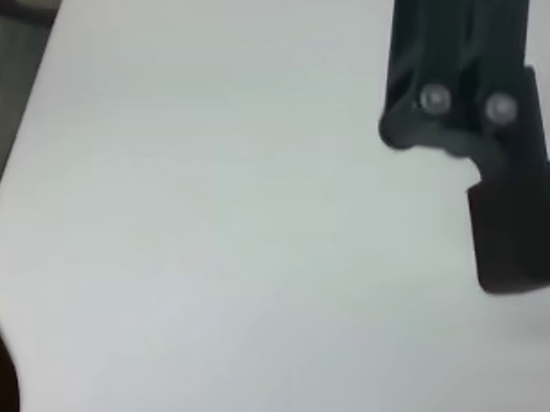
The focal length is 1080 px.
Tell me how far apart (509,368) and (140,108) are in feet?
0.445

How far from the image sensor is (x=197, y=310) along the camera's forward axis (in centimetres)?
26.7

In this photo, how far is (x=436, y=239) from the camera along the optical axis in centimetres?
27.6

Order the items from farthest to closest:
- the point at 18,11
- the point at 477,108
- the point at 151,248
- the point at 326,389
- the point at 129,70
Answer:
1. the point at 18,11
2. the point at 129,70
3. the point at 151,248
4. the point at 326,389
5. the point at 477,108

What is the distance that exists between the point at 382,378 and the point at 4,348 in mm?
103

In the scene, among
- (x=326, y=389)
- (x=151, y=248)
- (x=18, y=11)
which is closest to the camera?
(x=326, y=389)

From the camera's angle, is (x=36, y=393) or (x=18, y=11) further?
(x=18, y=11)

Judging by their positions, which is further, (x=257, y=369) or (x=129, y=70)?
(x=129, y=70)

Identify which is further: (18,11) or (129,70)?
(18,11)

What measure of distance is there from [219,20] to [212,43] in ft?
0.040

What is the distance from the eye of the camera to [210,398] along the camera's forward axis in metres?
0.249

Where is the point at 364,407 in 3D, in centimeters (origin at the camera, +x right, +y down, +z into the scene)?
(2.0, 4.5, 24.4)

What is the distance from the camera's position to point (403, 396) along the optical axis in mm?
245

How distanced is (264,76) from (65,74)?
6.2cm

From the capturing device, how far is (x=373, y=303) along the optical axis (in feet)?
0.865

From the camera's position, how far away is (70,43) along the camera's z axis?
1.136 feet

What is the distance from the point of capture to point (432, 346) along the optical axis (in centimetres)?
25.4

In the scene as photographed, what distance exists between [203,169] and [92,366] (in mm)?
70

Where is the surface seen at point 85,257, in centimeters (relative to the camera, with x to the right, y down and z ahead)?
(-5.0, 1.3, 28.2)

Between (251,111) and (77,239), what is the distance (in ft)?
0.213

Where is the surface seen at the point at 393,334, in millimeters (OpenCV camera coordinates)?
(28, 30, 257)

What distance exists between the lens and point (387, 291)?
266 mm

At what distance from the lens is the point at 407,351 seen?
253 millimetres
